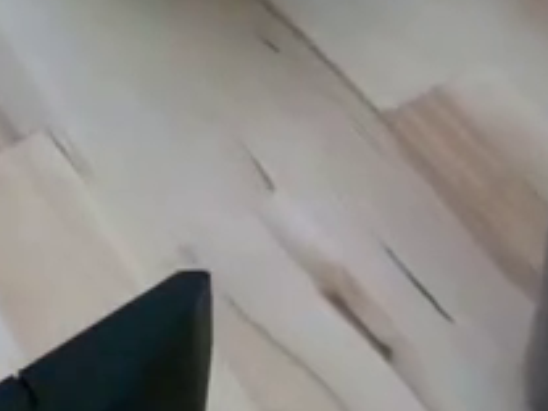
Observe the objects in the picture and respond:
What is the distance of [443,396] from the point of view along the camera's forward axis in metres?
0.23

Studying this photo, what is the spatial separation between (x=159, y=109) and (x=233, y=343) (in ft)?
0.29

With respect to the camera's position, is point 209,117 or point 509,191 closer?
point 509,191

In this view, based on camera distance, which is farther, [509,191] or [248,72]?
[248,72]

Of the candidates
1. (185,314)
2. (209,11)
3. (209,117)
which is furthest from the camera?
(209,11)

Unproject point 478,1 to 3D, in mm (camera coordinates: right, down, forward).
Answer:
(76, -76, 309)

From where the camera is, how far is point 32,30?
31.0cm

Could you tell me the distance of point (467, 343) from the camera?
0.23 meters

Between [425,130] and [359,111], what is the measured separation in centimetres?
2.3

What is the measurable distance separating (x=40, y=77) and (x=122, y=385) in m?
0.24

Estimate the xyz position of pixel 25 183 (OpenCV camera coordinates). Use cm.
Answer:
(-7.7, -0.7, 27.1)

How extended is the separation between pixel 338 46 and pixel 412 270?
0.09 metres

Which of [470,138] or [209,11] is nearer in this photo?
[470,138]

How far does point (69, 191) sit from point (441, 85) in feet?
0.41

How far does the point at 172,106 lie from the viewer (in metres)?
0.29

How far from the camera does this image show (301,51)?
0.30m

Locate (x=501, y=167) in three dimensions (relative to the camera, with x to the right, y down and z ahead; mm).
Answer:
(72, -12, 266)

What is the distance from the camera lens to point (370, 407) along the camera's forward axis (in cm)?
22.4

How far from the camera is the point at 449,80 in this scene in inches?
11.32

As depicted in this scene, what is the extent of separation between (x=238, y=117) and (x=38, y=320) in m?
0.09

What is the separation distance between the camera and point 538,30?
0.30 m

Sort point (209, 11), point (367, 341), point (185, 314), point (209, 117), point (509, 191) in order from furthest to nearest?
point (209, 11)
point (209, 117)
point (509, 191)
point (367, 341)
point (185, 314)

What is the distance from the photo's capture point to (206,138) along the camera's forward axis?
0.28 m
